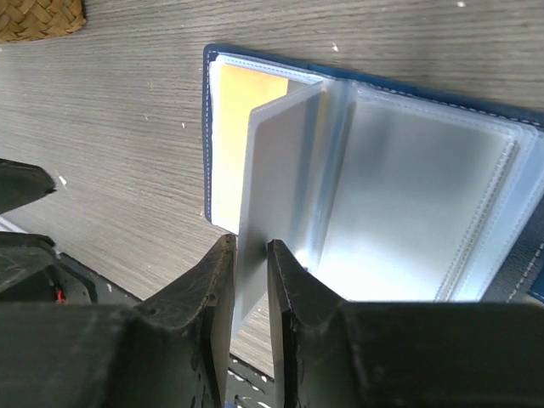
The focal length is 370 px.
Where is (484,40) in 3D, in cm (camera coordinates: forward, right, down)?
(11.9, 6.7, -5.2)

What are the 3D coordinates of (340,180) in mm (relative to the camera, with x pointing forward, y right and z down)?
(156, 29, -10)

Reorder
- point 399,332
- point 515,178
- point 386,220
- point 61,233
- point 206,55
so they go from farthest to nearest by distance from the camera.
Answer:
point 61,233
point 206,55
point 386,220
point 515,178
point 399,332

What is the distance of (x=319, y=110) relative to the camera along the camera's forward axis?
5.79 inches

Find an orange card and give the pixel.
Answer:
[248,106]

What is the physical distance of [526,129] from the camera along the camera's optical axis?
11.4 cm

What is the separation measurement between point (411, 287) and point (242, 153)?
98 millimetres

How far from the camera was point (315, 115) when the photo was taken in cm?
14.7

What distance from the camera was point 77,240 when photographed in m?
0.38

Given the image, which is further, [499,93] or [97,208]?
[97,208]

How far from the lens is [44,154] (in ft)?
1.14

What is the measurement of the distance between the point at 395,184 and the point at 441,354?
117 mm

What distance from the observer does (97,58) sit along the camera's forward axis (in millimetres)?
241

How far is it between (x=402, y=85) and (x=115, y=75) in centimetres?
18.6

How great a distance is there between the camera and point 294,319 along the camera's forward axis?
0.07 m

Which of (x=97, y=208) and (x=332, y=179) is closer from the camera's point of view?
(x=332, y=179)

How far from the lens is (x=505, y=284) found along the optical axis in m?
0.14
